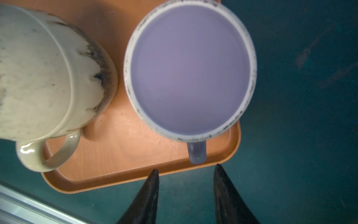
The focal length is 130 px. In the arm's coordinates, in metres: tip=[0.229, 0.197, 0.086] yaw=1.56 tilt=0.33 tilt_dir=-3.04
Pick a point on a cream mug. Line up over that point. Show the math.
Cream mug: pixel (38, 77)
Spot straight below the gripper: (180, 133)
Gap right in the picture ~ -0.087 m
Gap up in the picture ~ 0.065 m
Picture right, in the arm's axes = (cos(yaw), sin(yaw)) = (cos(1.56), sin(1.56)) = (0.011, 1.000)
Picture up, in the arm's axes = (-sin(yaw), cos(yaw)) = (-1.000, 0.011)
Move = gap right * picture right + gap up * picture up = -0.087 * (0.011, 1.000) + 0.065 * (-1.000, 0.011) = (-0.066, -0.086) m
Goal = tip + move = (0.229, 0.197) + (-0.066, -0.086) = (0.163, 0.111) m
Length of the move = sqrt((-0.066)**2 + (-0.086)**2) = 0.108 m
Lined up before the move (within 0.02 m)? 0.108 >= 0.02, so no
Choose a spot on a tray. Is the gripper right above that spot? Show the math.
Tray: pixel (108, 174)
Spot straight below the gripper: (180, 133)
Gap right in the picture ~ -0.103 m
Gap up in the picture ~ -0.059 m
Picture right, in the arm's axes = (cos(yaw), sin(yaw)) = (cos(1.56), sin(1.56)) = (0.011, 1.000)
Picture up, in the arm's axes = (-sin(yaw), cos(yaw)) = (-1.000, 0.011)
Move = gap right * picture right + gap up * picture up = -0.103 * (0.011, 1.000) + (-0.059) * (-1.000, 0.011) = (0.058, -0.104) m
Goal = tip + move = (0.229, 0.197) + (0.058, -0.104) = (0.287, 0.093) m
Length of the move = sqrt(0.058**2 + (-0.104)**2) = 0.119 m
Lined up (within 0.02 m)? 0.119 >= 0.02, so no
